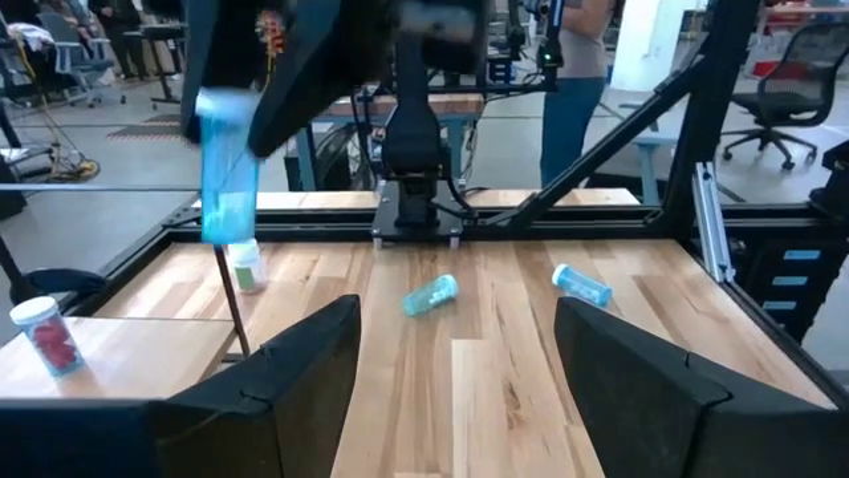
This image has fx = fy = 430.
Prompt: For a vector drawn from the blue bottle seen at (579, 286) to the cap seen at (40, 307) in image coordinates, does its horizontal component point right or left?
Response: Left

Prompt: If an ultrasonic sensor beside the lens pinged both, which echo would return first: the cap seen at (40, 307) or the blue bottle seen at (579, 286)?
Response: The cap

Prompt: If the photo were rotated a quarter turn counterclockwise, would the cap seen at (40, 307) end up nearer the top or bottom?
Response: Bottom

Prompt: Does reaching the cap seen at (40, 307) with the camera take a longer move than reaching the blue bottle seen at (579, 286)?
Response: No

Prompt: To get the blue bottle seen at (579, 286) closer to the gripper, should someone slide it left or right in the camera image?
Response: Left

